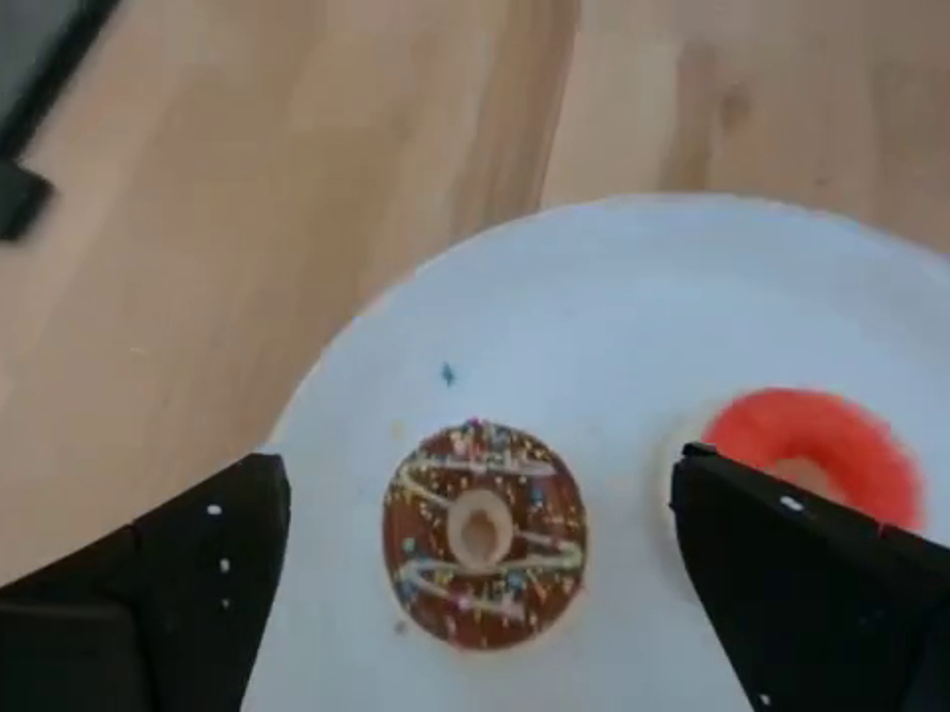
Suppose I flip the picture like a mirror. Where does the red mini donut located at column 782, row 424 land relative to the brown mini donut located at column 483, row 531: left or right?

Left

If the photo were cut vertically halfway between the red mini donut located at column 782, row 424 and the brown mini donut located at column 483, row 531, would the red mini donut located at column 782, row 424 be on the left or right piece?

Right

